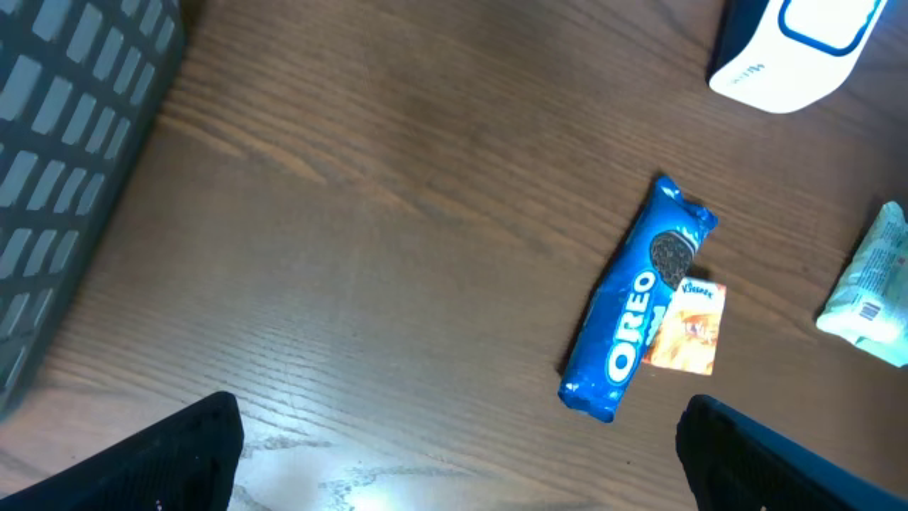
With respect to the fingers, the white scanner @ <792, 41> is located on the right.
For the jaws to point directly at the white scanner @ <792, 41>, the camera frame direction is up.
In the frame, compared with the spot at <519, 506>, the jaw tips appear higher.
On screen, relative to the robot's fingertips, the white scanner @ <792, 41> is higher.
